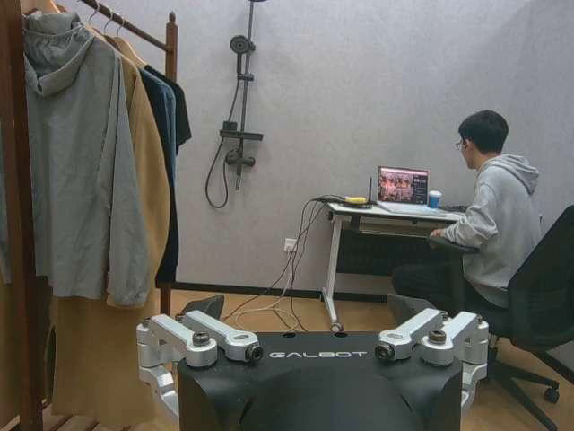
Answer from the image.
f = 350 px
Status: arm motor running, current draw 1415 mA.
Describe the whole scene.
A person in a light grey hoodie sits in a black office chair at a desk with an open laptop. Clothes hang on a wooden rack at the left, and a dark shower fixture is mounted on the grey wall. Part of a black robot with silver jointed arms fills the bottom of the view.

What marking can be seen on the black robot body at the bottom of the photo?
It has the word GALBOT written on it in light letters.

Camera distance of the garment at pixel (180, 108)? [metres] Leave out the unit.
1.17

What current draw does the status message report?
The status message reports a current draw of 1415 mA.

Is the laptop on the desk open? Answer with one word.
Yes

